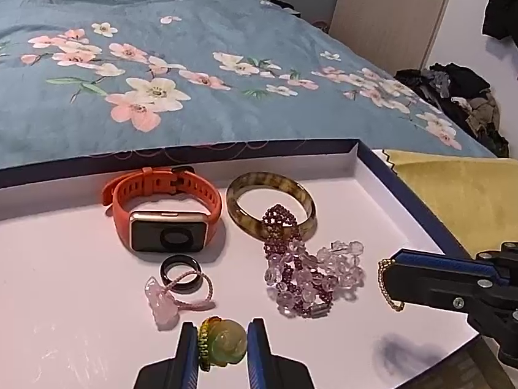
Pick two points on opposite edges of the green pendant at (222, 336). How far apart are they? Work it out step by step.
Real span ~ 1.7 cm
Edge pixels: (222, 318), (222, 367)
Span in pixels = 367 - 318 = 49 px
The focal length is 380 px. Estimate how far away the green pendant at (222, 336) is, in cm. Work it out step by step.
Distance = focal length * real span / span in pixels = 380 * 1.7 / 49 = 13.2 cm
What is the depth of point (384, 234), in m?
0.264
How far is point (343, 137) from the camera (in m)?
0.536
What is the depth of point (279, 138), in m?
0.477
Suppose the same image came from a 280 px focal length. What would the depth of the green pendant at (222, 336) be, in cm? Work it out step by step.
Distance = focal length * real span / span in pixels = 280 * 1.7 / 49 = 9.7 cm
